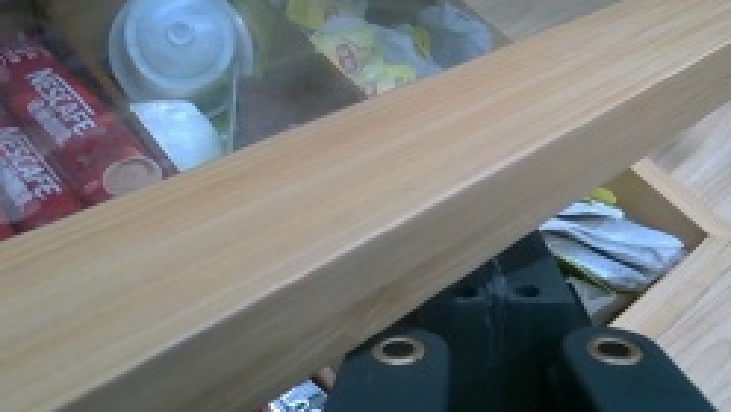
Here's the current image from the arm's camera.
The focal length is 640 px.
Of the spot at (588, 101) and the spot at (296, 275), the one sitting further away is the spot at (588, 101).
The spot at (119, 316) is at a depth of 64 mm.
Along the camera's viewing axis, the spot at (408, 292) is 78 mm out.
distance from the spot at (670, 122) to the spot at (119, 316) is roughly 89 mm
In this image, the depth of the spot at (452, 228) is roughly 78 mm.
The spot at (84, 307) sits 65 mm from the camera.
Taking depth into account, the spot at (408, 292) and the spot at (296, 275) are 17 mm apart.
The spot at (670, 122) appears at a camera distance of 104 mm.
